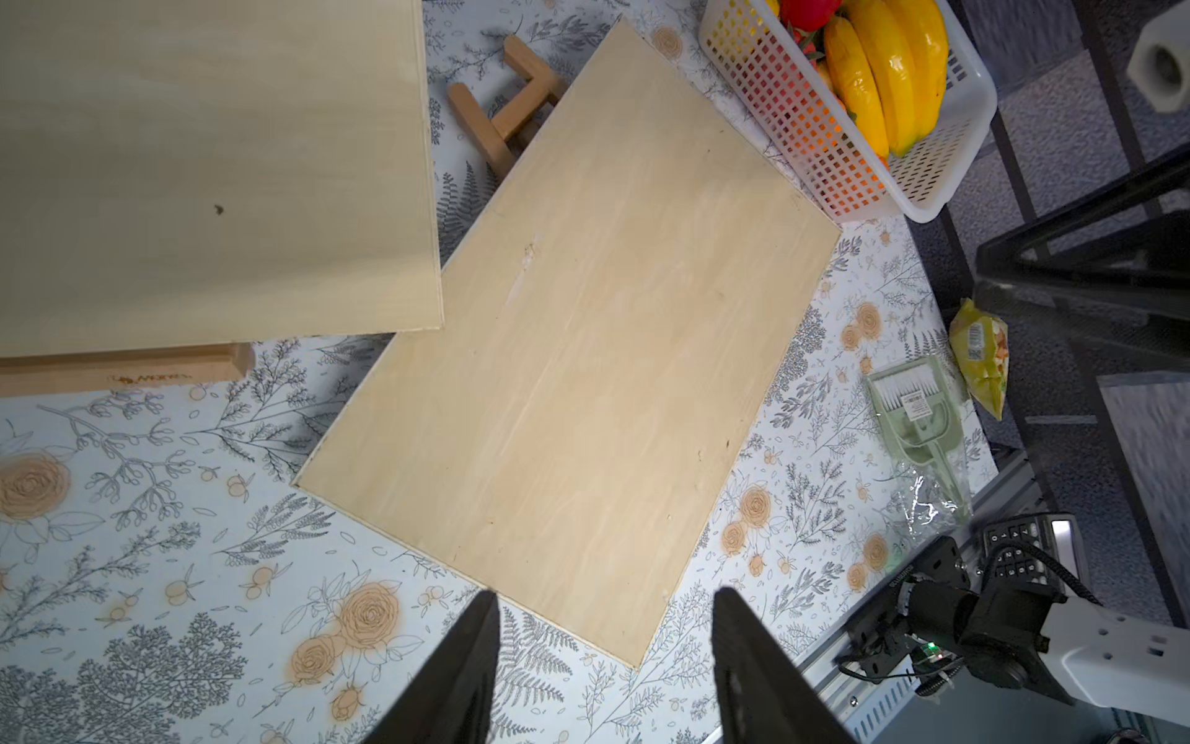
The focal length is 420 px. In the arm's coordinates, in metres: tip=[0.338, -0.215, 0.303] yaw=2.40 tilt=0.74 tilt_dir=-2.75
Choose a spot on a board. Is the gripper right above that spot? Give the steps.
Board: at (535, 438)
Spot straight below the gripper: (489, 500)
Gap right in the picture ≈ 0.032 m
Gap up in the picture ≈ 0.043 m
Picture right, in the arm's axes = (cos(yaw), sin(yaw)) = (cos(2.40), sin(2.40)) = (-0.737, 0.675)
Picture up, in the arm's axes = (-sin(yaw), cos(yaw)) = (-0.675, -0.737)
Move = gap right × picture right + gap up × picture up = 0.032 × (-0.737, 0.675) + 0.043 × (-0.675, -0.737) = (-0.053, -0.010) m
Target = tip + move = (0.338, -0.215) + (-0.053, -0.010) = (0.285, -0.225) m
Length of the move = √((-0.053)² + (-0.010)²) = 0.054 m
Lined up (within 0.02 m)? 0.054 ≥ 0.02, so no
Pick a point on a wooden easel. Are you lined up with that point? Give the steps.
Wooden easel: at (489, 132)
Spot straight below the gripper: (489, 500)
Gap right in the picture ≈ -0.010 m
Gap up in the picture ≈ 0.298 m
Picture right, in the arm's axes = (cos(yaw), sin(yaw)) = (cos(2.40), sin(2.40)) = (-0.737, 0.675)
Picture up, in the arm's axes = (-sin(yaw), cos(yaw)) = (-0.675, -0.737)
Move = gap right × picture right + gap up × picture up = -0.010 × (-0.737, 0.675) + 0.298 × (-0.675, -0.737) = (-0.194, -0.226) m
Target = tip + move = (0.338, -0.215) + (-0.194, -0.226) = (0.144, -0.441) m
Length of the move = √((-0.194)² + (-0.226)²) = 0.298 m
Lined up (within 0.02 m)? 0.298 ≥ 0.02, so no
